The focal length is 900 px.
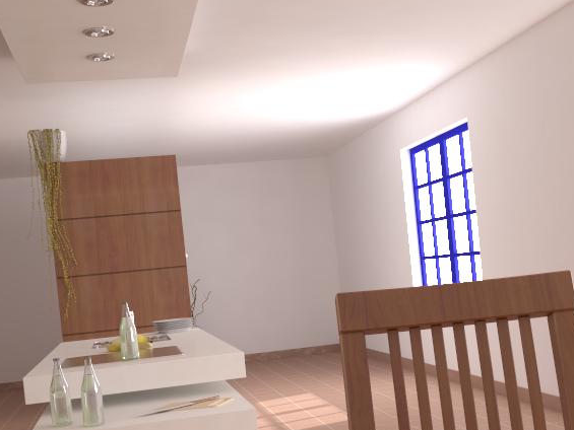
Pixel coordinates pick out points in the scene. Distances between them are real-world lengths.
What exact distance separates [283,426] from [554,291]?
526 cm

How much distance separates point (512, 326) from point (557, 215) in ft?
3.66

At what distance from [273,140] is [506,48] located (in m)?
3.93

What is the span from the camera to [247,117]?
8.17m

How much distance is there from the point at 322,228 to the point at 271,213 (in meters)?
0.68

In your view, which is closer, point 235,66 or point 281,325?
point 235,66

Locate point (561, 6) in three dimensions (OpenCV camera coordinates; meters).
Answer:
(1.63, -1.23, 5.36)

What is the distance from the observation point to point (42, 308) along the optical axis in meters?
10.8

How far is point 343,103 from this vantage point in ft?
26.1

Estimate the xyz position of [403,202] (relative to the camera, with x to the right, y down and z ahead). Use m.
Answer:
(1.13, -0.12, 8.66)

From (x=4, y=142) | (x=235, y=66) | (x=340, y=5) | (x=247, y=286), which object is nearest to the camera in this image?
(x=340, y=5)

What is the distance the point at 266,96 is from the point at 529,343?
20.4 ft

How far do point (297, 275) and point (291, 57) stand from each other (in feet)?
18.6

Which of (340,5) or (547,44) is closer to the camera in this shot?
(340,5)

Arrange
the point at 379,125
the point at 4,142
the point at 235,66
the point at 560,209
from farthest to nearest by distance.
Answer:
the point at 379,125
the point at 4,142
the point at 235,66
the point at 560,209

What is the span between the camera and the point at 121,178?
6451 mm

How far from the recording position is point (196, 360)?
346cm

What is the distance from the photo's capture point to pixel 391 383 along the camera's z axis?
25.9 ft

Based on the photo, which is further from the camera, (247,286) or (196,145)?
(247,286)

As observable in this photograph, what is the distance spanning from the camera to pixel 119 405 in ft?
11.3

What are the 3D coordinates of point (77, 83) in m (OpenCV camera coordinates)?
(-1.41, -0.88, 6.27)

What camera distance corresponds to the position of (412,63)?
21.5 feet

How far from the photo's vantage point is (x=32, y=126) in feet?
25.2
